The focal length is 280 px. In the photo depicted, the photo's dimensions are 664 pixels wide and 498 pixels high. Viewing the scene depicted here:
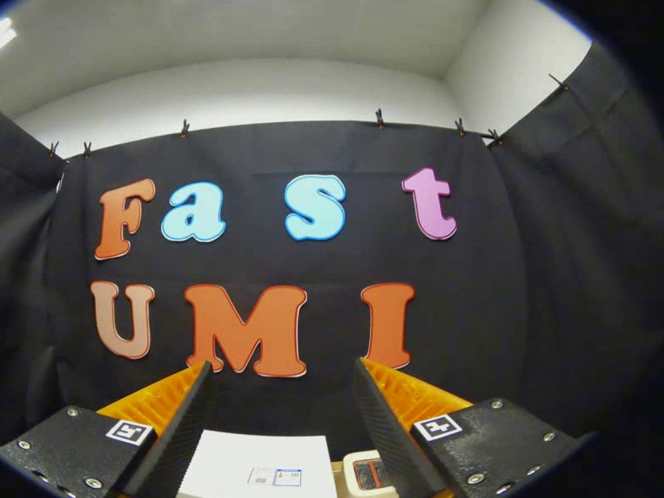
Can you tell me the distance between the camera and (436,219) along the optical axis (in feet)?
2.72

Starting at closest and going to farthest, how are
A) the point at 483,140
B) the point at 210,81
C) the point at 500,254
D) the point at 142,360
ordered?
the point at 142,360, the point at 500,254, the point at 483,140, the point at 210,81

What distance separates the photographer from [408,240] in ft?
2.60

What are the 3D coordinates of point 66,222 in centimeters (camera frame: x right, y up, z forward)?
(-98.9, 12.1, 67.7)

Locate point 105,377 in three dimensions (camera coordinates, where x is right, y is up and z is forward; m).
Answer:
(-0.733, -0.511, 0.596)

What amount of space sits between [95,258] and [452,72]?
285.6 cm

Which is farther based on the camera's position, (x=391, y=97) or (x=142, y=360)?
(x=391, y=97)

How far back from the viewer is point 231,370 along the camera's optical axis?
638mm

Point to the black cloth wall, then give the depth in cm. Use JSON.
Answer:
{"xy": [491, 274], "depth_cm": 79.4}

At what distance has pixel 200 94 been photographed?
150.2cm

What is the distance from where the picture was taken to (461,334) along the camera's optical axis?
2.389ft

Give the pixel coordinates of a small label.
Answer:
[281,476]

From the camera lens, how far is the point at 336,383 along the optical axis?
0.66 m

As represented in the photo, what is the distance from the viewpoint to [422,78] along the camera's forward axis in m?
1.93

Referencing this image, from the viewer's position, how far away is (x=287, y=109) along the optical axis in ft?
5.19

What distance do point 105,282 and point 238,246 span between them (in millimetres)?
492

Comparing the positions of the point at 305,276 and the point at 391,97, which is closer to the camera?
the point at 305,276

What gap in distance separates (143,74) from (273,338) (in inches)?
100.12

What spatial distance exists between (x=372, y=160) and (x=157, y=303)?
0.85 metres

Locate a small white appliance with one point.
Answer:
(366, 479)
